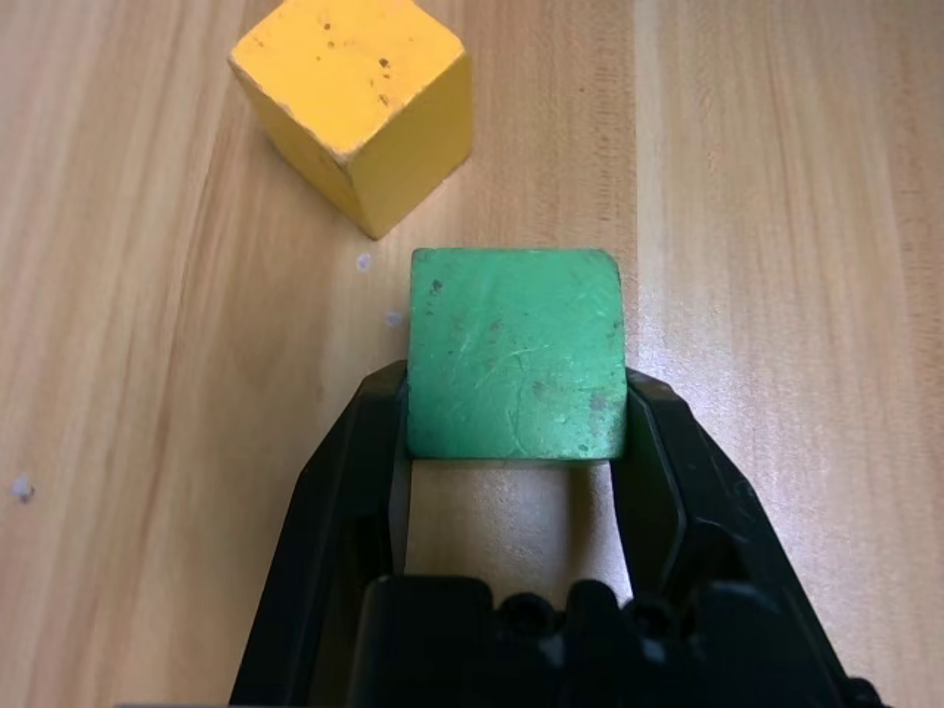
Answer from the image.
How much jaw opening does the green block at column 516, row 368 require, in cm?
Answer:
3.7 cm
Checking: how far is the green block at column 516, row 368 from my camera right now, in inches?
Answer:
4.0 in
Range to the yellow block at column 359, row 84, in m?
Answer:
0.123 m
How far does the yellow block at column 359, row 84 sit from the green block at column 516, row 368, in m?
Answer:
0.071 m
